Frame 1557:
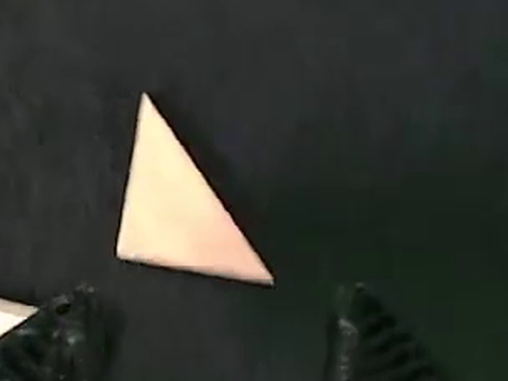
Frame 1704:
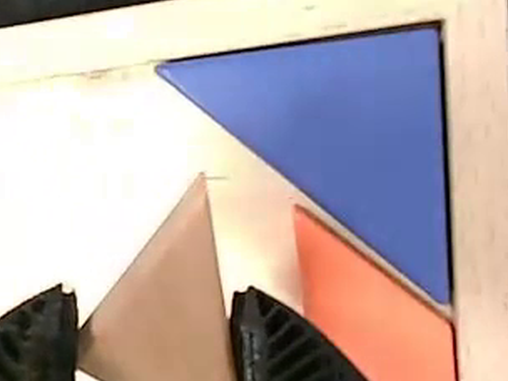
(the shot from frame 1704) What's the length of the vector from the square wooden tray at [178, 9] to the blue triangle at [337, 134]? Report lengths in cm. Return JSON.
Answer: {"answer_cm": 3.7}
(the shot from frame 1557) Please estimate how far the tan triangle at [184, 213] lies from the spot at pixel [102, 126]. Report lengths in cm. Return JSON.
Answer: {"answer_cm": 2.8}
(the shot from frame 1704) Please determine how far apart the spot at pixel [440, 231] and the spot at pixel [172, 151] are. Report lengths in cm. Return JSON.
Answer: {"answer_cm": 5.2}
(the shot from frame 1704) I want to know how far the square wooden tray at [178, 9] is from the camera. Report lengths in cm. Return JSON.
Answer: {"answer_cm": 13.9}
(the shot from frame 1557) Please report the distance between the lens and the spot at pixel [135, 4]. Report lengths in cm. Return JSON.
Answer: {"answer_cm": 16.8}
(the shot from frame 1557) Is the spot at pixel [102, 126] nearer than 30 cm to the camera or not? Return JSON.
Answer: {"answer": true}
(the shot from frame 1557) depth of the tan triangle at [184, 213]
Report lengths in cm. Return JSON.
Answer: {"answer_cm": 16.5}
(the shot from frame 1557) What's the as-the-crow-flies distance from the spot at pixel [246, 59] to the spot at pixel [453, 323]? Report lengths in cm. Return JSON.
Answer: {"answer_cm": 8.1}
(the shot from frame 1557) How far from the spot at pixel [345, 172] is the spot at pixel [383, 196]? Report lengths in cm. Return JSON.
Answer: {"answer_cm": 1.1}
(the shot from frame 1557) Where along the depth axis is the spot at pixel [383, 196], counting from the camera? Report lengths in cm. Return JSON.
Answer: {"answer_cm": 18.4}
